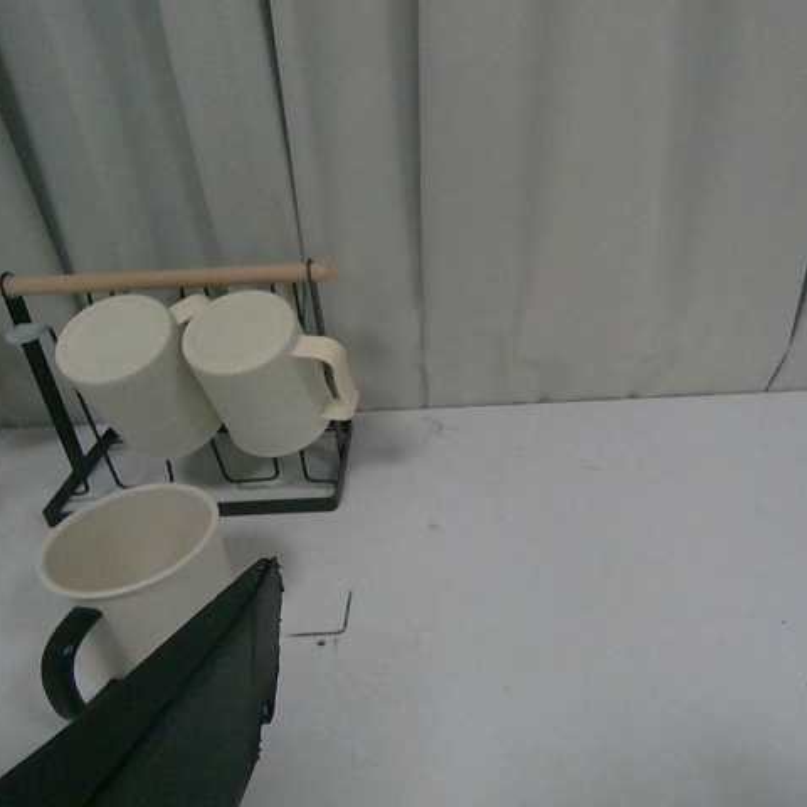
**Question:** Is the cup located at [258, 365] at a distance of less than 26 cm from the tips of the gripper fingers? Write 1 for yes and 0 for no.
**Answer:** 0

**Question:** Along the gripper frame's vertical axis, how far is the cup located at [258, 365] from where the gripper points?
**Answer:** 11.6 cm down

